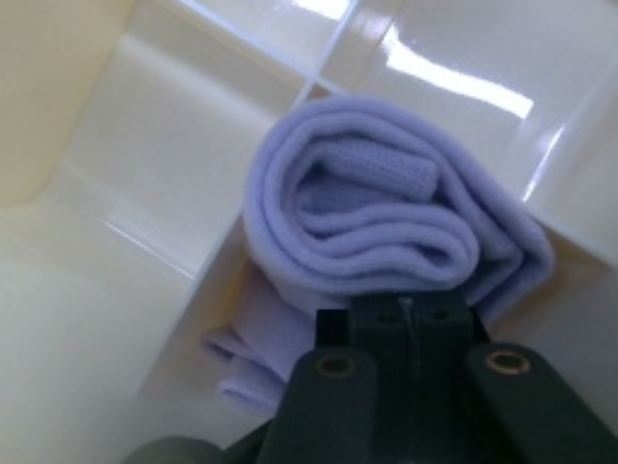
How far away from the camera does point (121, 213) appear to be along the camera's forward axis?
0.462 ft

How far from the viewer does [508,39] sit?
12.2 centimetres

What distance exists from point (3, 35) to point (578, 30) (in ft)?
0.396

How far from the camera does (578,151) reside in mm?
120

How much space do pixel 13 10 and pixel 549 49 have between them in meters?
0.112

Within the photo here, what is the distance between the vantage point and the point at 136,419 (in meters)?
0.090

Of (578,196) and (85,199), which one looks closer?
(578,196)

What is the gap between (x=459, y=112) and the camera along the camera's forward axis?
126mm

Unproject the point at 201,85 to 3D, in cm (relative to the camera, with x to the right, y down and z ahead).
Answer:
(-2.6, -3.6, 13.3)

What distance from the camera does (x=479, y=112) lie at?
0.125m

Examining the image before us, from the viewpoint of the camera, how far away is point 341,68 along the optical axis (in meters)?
0.118

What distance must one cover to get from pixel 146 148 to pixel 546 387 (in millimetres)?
111

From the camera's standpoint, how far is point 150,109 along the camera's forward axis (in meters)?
0.136

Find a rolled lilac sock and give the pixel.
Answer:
[387,218]

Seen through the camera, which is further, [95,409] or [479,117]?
[479,117]

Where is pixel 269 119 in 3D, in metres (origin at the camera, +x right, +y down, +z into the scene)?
(-0.010, -0.028, 0.132)

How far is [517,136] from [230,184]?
72mm
